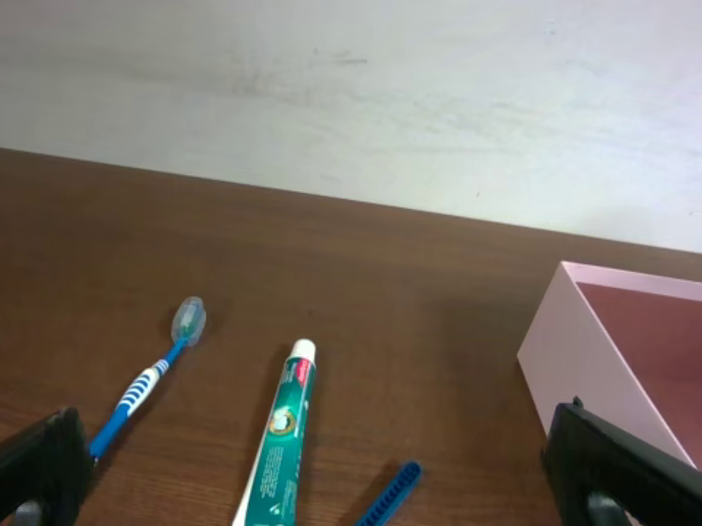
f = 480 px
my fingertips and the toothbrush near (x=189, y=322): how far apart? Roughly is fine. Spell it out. twenty-seven centimetres
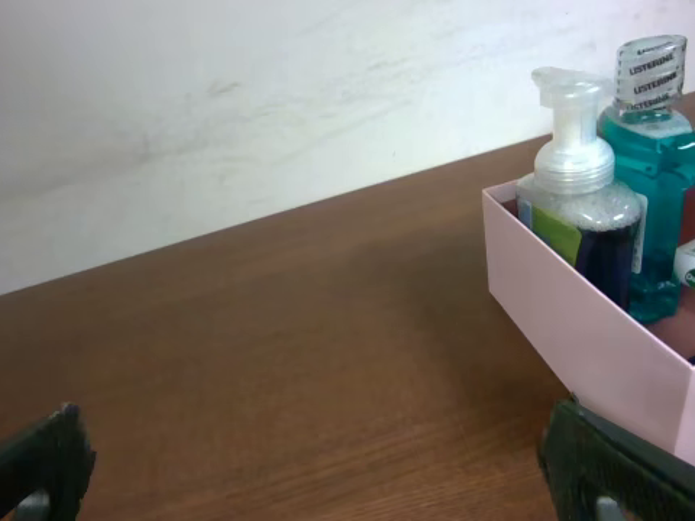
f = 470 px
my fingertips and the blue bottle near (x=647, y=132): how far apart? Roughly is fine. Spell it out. twenty-six centimetres
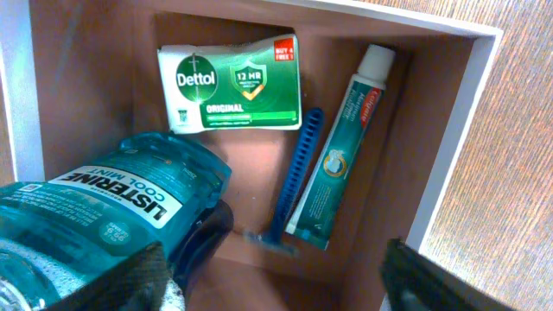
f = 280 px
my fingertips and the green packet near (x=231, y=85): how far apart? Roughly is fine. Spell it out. eleven centimetres
